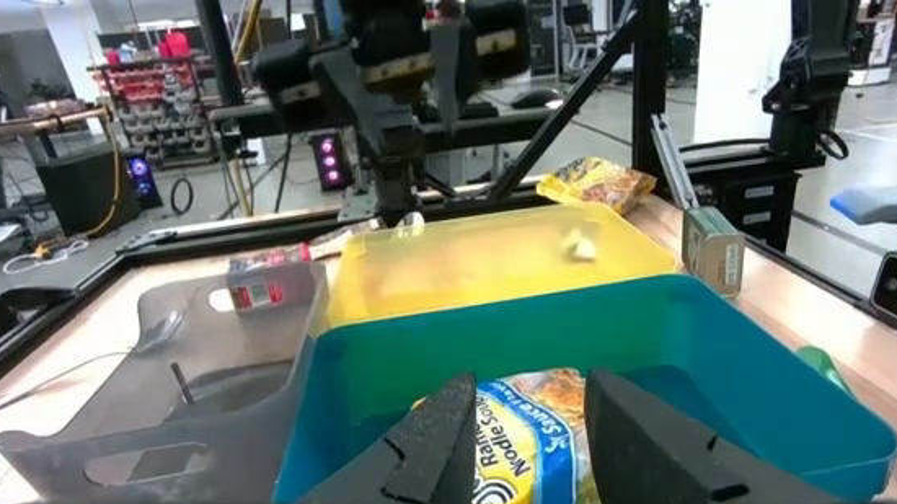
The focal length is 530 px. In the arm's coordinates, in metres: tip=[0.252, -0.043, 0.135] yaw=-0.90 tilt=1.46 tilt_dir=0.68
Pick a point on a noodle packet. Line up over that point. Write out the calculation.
Noodle packet: pixel (517, 465)
Spot straight below the gripper: below the picture
Offset right in the picture ≈ -0.006 m
Offset up in the picture ≈ 0.085 m
Picture right, in the arm's axes = (cos(yaw), sin(yaw)) = (cos(-0.90), sin(-0.90)) = (0.622, -0.783)
Picture up, in the arm's axes = (-sin(yaw), cos(yaw)) = (0.783, 0.622)
Move = offset right * picture right + offset up * picture up = -0.006 * (0.622, -0.783) + 0.085 * (0.783, 0.622) = (0.063, 0.058) m
New position = tip + move = (0.252, -0.043) + (0.063, 0.058) = (0.315, 0.015) m
Distance to move = sqrt(0.063^2 + 0.058^2) = 0.086 m
Lined up already (within 0.02 m)? 0.086 >= 0.02, so no
